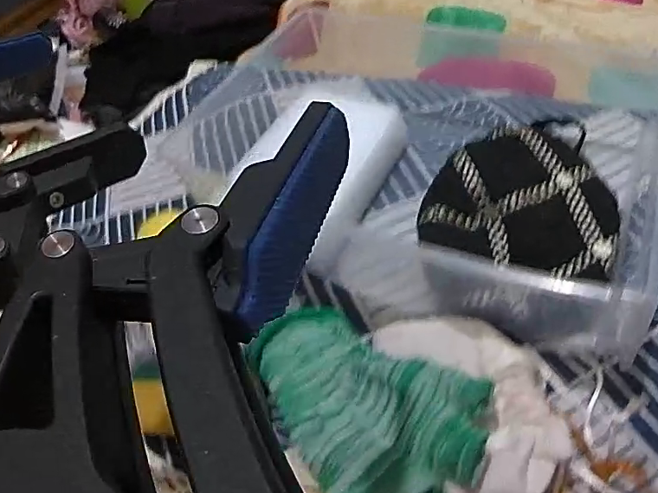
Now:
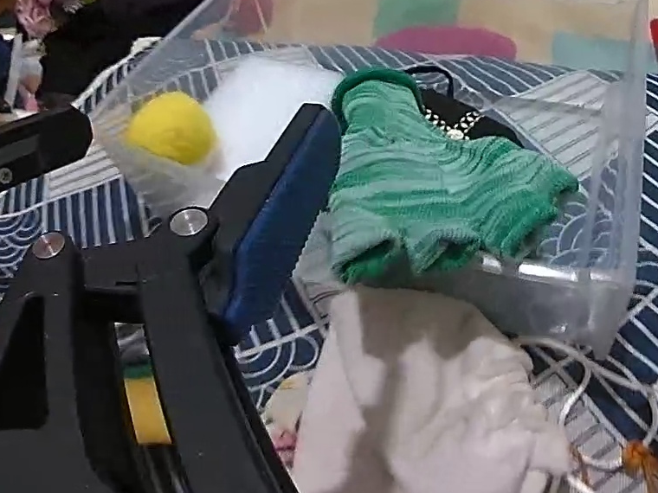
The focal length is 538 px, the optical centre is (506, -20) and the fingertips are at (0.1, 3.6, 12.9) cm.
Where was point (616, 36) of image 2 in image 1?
[651, 74]
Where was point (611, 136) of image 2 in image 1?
[643, 171]
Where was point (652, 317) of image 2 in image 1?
out of view
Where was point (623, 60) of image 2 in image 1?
[657, 99]
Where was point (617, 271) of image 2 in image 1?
[642, 293]
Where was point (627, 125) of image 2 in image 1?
[657, 161]
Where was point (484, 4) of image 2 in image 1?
[525, 39]
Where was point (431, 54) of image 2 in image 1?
[475, 89]
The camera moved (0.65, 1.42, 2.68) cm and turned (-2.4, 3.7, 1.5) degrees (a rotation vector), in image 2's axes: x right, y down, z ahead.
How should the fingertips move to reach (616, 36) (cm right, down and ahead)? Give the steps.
In image 1: (651, 74)
Lens distortion: too large to triangulate
Depth ≈ 28.3 cm
Right of the camera = (x − centre x) × depth ÷ focal length = (616 − 506) × 28.3 ÷ 538 = 5.8 cm
Down from the camera = (y − centre y) × depth ÷ focal length = (36 − (-20)) × 28.3 ÷ 538 = 2.9 cm
Offset = (right, down, depth) − fingertips = (5.8, 2.9, 28.3) − (0.1, 3.6, 12.9) = (5.7, -0.7, 15.4) cm
Between the fingers? no
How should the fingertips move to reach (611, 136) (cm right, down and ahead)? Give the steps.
In image 1: (643, 171)
Lens distortion: too large to triangulate
Depth ≈ 28.5 cm
Right of the camera ≈ 5.8 cm
Down from the camera ≈ 8.6 cm
Offset = (right, down, depth) − fingertips = (5.8, 8.6, 28.5) − (0.1, 3.6, 12.9) = (5.7, 5.0, 15.6) cm
Between the fingers? no
